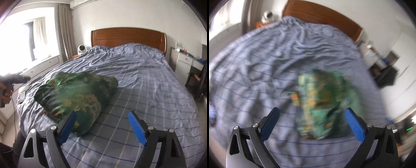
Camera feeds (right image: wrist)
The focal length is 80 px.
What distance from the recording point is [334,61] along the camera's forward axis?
0.593 m

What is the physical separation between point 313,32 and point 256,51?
0.982m

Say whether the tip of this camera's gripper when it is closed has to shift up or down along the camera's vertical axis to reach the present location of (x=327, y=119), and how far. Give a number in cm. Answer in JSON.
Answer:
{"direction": "down", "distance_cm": 4.5}

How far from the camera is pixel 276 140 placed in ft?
0.588

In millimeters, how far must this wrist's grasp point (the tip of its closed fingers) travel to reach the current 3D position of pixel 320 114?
58

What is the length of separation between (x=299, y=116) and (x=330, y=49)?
0.719 metres

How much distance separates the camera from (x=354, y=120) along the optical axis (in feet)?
0.258

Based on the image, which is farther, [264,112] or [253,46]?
[253,46]

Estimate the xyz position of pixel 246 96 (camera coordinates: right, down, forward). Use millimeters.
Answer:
(-230, 39, 209)

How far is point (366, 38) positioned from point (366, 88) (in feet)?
5.987

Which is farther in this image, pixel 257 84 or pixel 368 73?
pixel 368 73

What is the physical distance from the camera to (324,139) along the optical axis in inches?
8.71

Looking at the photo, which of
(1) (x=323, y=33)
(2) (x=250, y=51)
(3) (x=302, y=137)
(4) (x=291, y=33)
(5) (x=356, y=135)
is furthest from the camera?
(1) (x=323, y=33)

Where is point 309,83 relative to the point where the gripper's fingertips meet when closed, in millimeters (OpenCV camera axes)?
(-8, -41, 95)

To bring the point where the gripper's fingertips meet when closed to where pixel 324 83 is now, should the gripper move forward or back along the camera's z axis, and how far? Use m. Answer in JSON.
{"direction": "forward", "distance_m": 0.099}

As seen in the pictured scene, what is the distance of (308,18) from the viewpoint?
45.86 inches

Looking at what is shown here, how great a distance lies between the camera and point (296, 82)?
0.336 metres

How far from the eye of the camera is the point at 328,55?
23.39 inches

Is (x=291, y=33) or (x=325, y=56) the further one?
(x=291, y=33)

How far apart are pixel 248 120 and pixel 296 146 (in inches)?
6.51

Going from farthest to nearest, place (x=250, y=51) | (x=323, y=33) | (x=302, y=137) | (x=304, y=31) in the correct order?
(x=323, y=33)
(x=304, y=31)
(x=250, y=51)
(x=302, y=137)

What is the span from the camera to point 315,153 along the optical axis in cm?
18.4

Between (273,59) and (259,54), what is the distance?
12.2 centimetres

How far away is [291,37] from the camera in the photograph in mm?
621

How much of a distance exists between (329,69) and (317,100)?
35.1cm

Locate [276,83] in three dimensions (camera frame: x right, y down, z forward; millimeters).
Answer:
(-140, -7, 291)

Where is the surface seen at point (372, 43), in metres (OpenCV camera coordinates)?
(1.604, -1.114, 1.457)
